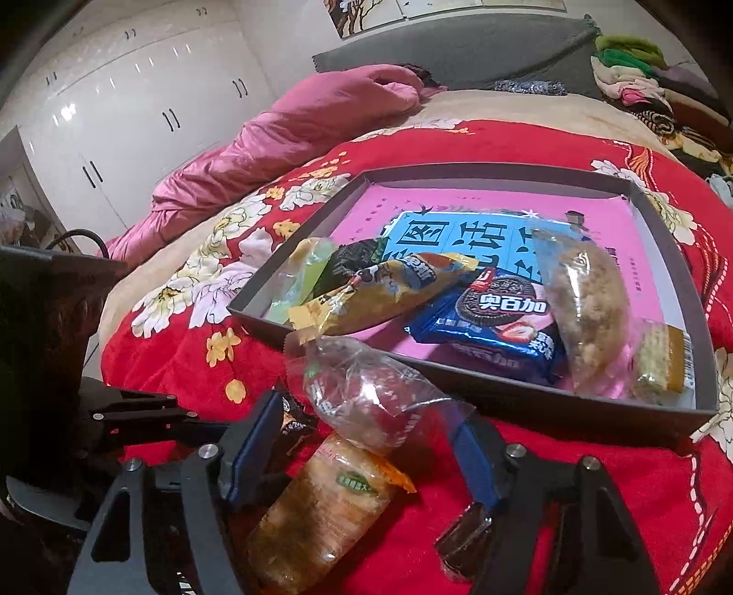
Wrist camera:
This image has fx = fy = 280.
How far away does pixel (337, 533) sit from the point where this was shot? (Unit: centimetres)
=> Close to 8.9 cm.
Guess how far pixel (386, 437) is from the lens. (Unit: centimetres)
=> The camera is 9.3 cm from pixel (386, 437).
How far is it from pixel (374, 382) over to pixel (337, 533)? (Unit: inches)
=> Just about 2.6 in.
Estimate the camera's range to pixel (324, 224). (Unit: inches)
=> Depth: 10.4 in.
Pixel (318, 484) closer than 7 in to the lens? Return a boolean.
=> true
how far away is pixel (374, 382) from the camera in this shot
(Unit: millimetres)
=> It's about 97 mm away.
